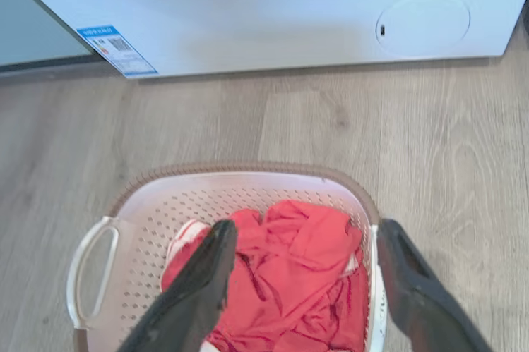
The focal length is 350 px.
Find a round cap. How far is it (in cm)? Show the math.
Location: (424, 24)
Edge pixels: (378, 23), (470, 23)
Size in pixels = 470 - 378 = 92 px
Physical size ≈ 11.0 cm
Distance from the camera = focal length * physical size / size in pixels = 350 * 11.0 / 92 = 41.8 cm
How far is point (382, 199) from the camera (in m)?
0.470
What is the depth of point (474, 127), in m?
0.474
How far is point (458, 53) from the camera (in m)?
0.471
